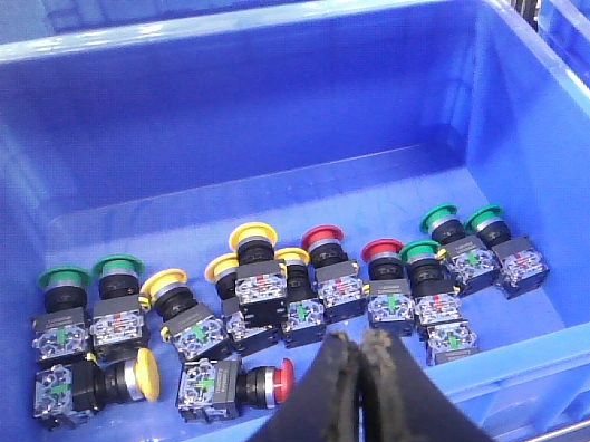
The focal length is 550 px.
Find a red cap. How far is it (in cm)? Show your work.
Pixel: (385, 244)
Endpoints: (362, 254), (399, 242)
Size in the image = √((399 - 362)² + (254 - 242)²) = 39 px
Actual size ≈ 3.3 cm
Distance from the camera = focal length × actual size / size in the image = 550 × 3.3 / 39 = 46.5 cm
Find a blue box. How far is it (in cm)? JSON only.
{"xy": [355, 116], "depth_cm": 51.6}
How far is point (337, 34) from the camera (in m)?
0.441
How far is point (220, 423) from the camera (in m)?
0.388
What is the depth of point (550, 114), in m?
0.408
